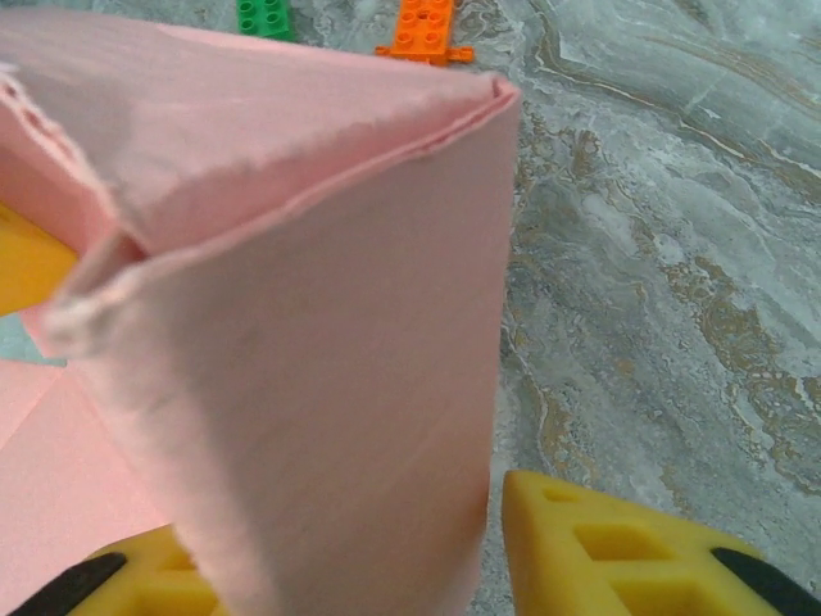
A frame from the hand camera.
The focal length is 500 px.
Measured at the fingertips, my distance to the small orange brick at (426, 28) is twenty-eight centimetres.
